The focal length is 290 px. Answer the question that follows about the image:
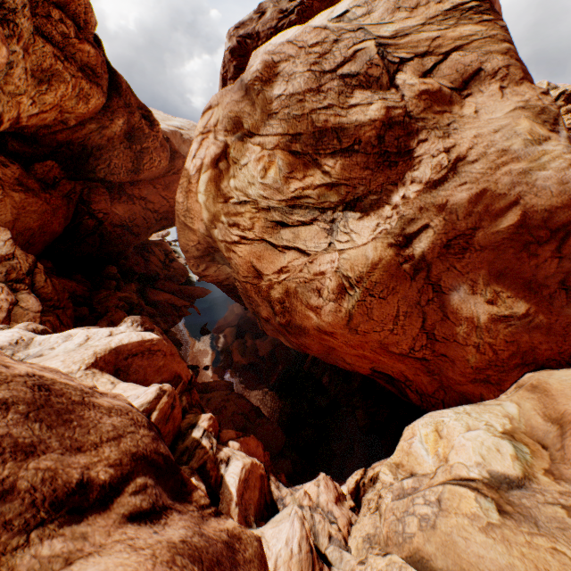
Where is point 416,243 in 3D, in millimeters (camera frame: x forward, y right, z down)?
(14117, 6463, -2096)

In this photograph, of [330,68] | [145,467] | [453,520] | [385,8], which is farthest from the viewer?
[385,8]

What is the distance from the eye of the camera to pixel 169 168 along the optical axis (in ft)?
114

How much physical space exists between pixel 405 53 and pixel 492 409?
1844 centimetres

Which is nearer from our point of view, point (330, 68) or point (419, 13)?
point (330, 68)

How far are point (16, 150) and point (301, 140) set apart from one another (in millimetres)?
25928

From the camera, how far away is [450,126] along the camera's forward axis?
1455 centimetres

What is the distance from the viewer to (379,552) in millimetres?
8531

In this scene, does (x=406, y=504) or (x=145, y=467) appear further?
(x=406, y=504)

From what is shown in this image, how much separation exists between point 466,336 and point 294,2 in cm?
4284

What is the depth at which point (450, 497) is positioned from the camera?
7.88 metres

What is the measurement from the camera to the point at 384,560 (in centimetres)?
780

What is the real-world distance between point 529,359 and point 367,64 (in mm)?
17043

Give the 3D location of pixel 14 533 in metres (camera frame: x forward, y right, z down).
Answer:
(2.51, -2.38, 2.18)

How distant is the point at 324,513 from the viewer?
40.2 ft

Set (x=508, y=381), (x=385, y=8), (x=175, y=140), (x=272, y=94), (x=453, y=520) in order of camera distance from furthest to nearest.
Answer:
(x=175, y=140), (x=385, y=8), (x=272, y=94), (x=508, y=381), (x=453, y=520)

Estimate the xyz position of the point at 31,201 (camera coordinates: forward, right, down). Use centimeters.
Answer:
(2578, -2292, -761)

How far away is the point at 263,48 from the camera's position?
1888cm

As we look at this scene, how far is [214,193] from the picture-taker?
18.7 meters

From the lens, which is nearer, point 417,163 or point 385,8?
point 417,163

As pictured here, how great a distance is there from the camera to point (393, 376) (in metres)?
16.2

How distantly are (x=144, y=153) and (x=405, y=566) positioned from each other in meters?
35.2

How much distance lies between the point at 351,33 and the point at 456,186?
36.9ft
